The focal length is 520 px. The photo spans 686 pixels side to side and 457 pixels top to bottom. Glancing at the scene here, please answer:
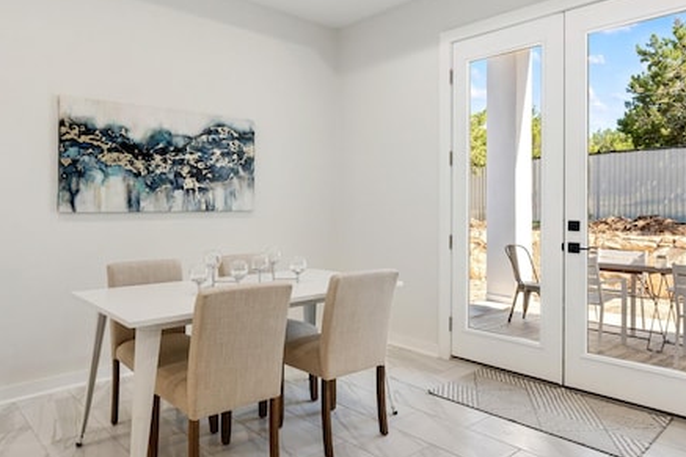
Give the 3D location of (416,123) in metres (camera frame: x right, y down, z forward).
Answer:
(0.60, -0.87, 4.29)

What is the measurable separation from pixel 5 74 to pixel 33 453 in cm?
217

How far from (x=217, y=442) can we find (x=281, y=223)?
222 centimetres

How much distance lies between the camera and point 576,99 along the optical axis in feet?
11.1

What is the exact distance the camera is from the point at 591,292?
3.42 metres

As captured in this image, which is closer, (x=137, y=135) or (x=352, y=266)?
(x=137, y=135)

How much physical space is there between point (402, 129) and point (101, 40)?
8.01 feet

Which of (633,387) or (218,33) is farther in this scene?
(218,33)

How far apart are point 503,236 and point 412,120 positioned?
1216 millimetres

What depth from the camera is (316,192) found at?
4.84 metres

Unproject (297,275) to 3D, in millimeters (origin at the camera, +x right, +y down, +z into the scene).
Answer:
(-279, 278, 3084)

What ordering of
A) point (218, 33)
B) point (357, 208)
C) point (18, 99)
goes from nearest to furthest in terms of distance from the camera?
point (18, 99) → point (218, 33) → point (357, 208)

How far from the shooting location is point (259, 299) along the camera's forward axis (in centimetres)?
210

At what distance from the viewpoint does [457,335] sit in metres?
4.10

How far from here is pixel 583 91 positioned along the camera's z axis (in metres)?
3.36

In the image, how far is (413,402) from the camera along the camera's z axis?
3.26m

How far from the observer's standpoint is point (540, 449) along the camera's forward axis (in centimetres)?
270

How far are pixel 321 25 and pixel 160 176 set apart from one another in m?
2.22

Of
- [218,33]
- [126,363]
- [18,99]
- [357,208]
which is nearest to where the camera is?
[126,363]

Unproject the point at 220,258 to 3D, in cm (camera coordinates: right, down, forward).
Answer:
(-76, 18, 314)

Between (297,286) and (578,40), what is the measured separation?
2.37 m

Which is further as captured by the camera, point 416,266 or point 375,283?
point 416,266

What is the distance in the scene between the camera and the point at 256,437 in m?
2.73
